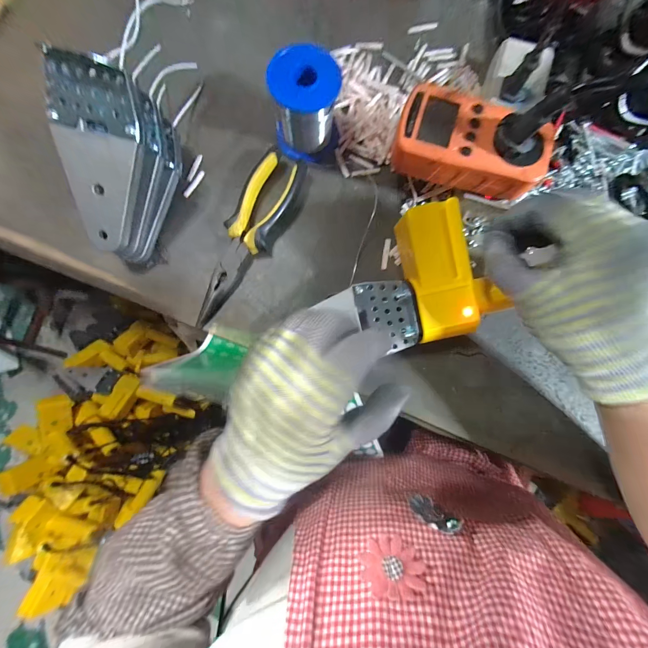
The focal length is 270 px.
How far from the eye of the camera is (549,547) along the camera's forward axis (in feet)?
0.63

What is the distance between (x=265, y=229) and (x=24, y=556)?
1.11m

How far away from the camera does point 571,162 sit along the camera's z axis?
0.29 meters

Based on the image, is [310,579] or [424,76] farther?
[424,76]

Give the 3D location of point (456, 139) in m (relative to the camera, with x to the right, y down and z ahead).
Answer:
(0.110, -0.154, 0.228)

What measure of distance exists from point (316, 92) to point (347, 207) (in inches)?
3.86

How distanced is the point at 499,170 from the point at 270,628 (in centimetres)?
35.8

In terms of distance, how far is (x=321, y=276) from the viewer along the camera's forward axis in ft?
0.91

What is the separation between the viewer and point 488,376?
0.27 m

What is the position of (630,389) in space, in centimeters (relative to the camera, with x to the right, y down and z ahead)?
(19.1, 4.1, 17.0)

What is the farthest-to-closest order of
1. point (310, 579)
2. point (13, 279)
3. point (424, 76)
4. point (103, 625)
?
point (13, 279) → point (424, 76) → point (103, 625) → point (310, 579)

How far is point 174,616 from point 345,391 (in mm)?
217

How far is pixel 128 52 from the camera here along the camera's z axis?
0.20 metres

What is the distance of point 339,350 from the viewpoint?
0.15 meters

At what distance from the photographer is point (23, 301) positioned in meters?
1.09

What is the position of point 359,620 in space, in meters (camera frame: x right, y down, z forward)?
(0.020, 0.162, 0.150)

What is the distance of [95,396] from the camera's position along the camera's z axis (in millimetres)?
764

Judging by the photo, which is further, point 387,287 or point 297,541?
point 387,287

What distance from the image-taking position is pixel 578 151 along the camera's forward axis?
0.30m

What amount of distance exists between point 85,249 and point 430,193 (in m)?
0.34

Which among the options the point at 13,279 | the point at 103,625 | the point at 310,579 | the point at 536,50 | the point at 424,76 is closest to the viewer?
the point at 310,579

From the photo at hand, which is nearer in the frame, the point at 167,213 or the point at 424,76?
the point at 167,213

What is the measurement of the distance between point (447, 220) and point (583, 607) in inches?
10.30
